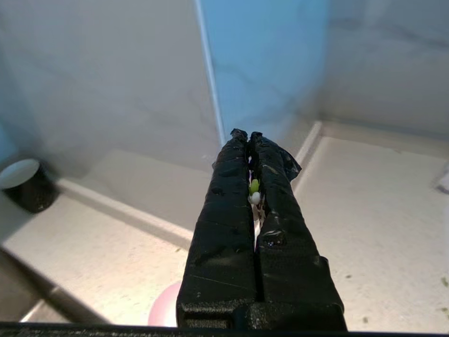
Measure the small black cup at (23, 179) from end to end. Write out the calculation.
True span: about 11.9 cm
Edge pixels: (9, 165), (49, 205)
Apparent span = sqrt((49 - 9)^2 + (205 - 165)^2) = 57 px
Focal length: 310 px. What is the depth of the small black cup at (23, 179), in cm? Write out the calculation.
Depth = focal length * true span / apparent span = 310 * 11.9 / 57 = 64.7 cm
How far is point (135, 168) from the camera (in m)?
0.485
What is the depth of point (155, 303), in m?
0.481
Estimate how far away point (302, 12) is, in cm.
47.6
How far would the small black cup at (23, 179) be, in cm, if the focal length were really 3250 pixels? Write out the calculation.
Depth = focal length * true span / apparent span = 3250 * 11.9 / 57 = 678.5 cm
